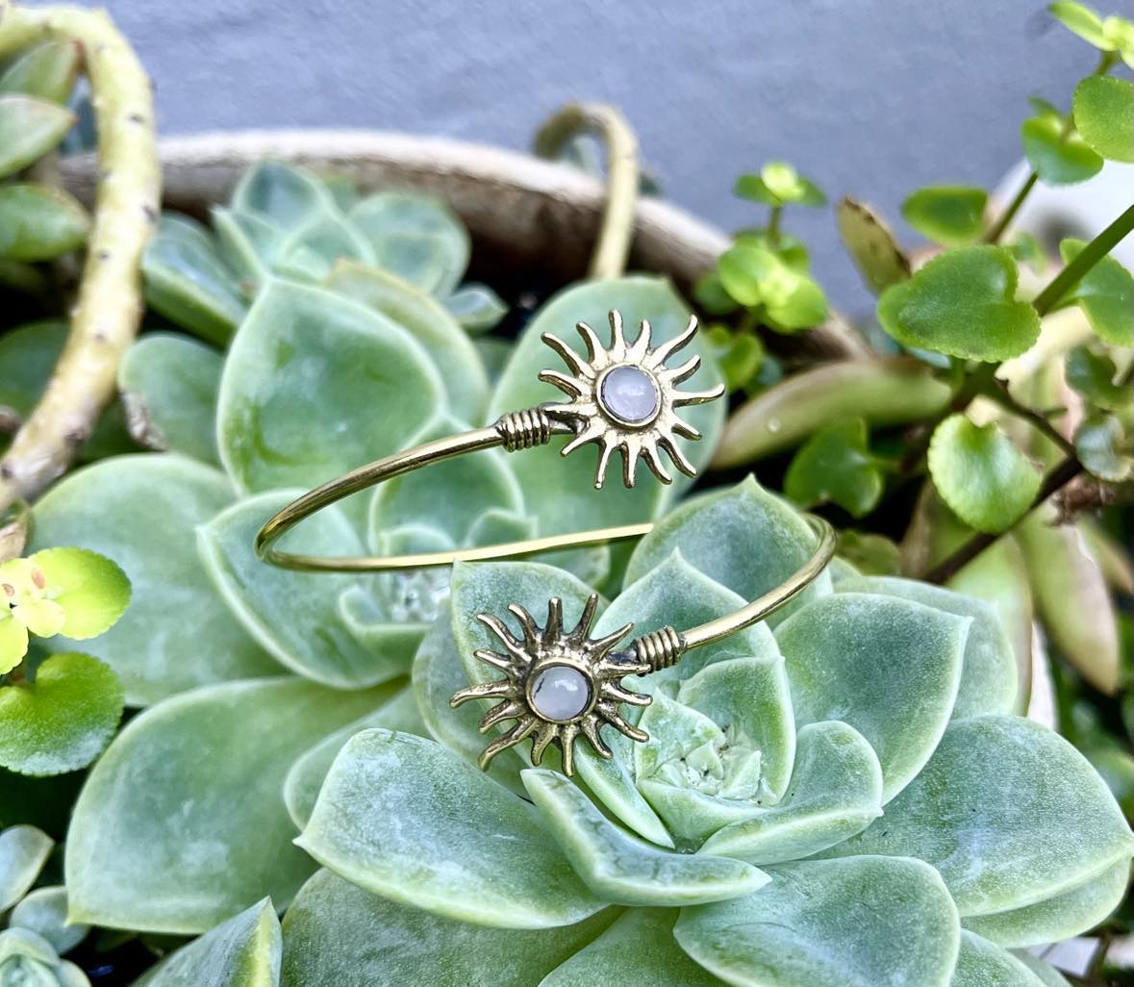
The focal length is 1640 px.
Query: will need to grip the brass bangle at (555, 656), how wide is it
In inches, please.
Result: The brass bangle at (555, 656) measures 2.0 in across.
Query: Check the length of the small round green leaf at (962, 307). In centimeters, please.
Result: Physically, the small round green leaf at (962, 307) is about 1.9 cm in length.
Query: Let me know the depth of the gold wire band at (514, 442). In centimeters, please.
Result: The gold wire band at (514, 442) has a depth from the camera of 18.2 cm.
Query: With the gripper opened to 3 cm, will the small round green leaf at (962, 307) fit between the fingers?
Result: yes
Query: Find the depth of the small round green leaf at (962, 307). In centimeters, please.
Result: The estimated depth of the small round green leaf at (962, 307) from the camera is 19.5 cm.
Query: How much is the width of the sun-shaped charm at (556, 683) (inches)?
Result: Measured across, the sun-shaped charm at (556, 683) comes to 0.8 in.
